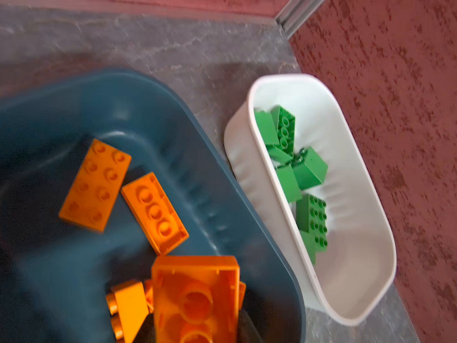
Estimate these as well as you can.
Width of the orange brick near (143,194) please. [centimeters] 3.3
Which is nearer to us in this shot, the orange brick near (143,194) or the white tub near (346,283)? orange brick
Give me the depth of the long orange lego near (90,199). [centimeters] 16.9
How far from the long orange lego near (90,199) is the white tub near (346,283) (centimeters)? 29.5
